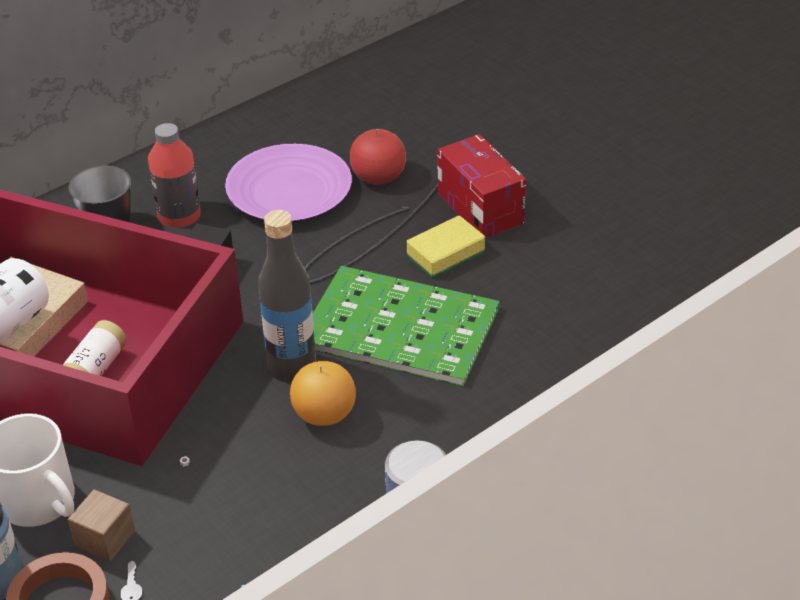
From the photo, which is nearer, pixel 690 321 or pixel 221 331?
pixel 690 321

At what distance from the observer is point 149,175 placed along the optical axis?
2080mm

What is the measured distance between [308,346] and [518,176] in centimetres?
39.5

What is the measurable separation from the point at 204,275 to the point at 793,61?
1053 mm

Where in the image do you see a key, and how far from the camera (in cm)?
(132, 585), 154.3 cm

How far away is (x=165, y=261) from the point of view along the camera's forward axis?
1.811m

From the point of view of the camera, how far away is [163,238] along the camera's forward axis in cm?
178.6

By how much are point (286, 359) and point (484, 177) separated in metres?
0.392

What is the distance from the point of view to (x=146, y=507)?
162.5 centimetres

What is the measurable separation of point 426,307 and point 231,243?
0.916ft

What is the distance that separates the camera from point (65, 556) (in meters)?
1.547

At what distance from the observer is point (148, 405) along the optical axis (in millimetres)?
1647

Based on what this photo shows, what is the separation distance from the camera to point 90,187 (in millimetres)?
1976

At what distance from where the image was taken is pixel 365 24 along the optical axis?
2.454 metres

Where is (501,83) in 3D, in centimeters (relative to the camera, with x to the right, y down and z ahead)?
(15.5, -33.2, 223.5)

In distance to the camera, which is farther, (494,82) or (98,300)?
(494,82)

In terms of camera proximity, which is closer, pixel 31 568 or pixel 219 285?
pixel 31 568

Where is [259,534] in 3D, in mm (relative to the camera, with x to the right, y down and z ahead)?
(-153, 256, 1594)
